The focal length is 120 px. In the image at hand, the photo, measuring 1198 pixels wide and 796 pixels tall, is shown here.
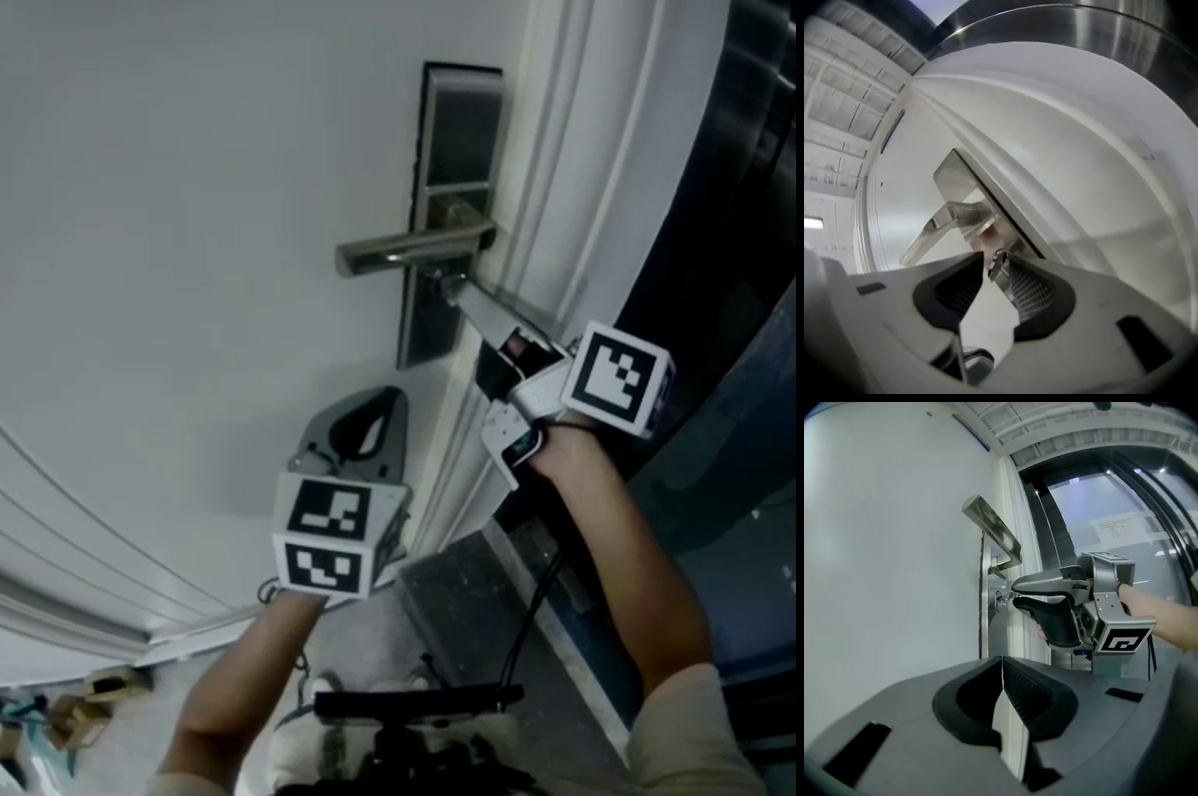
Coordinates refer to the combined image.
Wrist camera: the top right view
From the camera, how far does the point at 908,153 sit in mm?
287

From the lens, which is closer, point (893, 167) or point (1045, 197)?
point (1045, 197)

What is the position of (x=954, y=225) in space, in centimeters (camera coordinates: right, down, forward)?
(-4.8, 3.0, 11.3)

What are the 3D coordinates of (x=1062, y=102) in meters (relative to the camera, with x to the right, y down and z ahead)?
(0.056, -0.086, 0.081)

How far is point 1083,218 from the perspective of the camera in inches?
3.18

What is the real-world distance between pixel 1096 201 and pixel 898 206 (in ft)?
1.377

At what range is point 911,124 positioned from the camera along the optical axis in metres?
0.328

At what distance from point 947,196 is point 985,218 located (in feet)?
0.284

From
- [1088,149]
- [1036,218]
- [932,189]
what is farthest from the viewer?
[932,189]

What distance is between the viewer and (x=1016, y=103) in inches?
4.04

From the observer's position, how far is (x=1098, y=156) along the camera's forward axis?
0.232 ft

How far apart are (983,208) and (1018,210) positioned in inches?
1.75

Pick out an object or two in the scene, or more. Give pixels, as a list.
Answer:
- key (998, 266)

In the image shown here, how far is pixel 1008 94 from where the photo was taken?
0.349 feet

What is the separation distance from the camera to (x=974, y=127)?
13.9cm

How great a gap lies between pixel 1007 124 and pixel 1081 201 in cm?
10.3

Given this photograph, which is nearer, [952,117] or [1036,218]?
[1036,218]

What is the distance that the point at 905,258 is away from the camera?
116 millimetres
